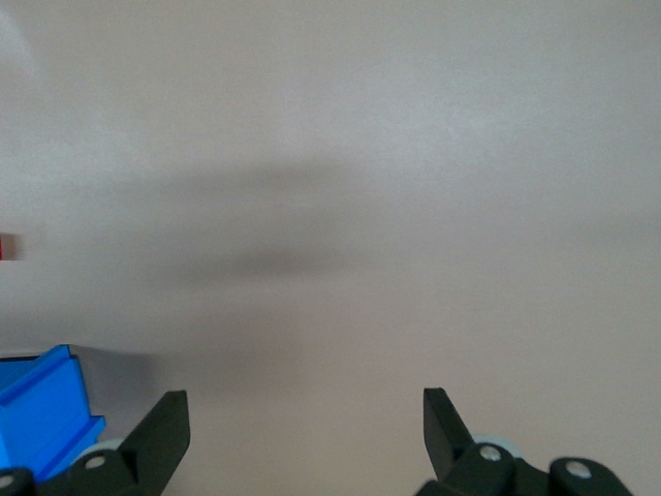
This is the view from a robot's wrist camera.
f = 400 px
(1) the depth at the point at 618,286?
Solution: Maybe 506 millimetres.
(2) the depth at the point at 55,198?
Solution: Maybe 505 millimetres.
(3) the depth at the point at 284,20?
Solution: Maybe 447 millimetres.
(4) the depth at the point at 471,38?
Solution: Maybe 444 millimetres.
(5) the depth at the point at 100,442?
Solution: Maybe 591 millimetres.
(6) the depth at the point at 123,50?
Solution: Maybe 460 millimetres.
(7) Please report the distance between the lens and the point at 460,365.
Solution: 540 millimetres, roughly.
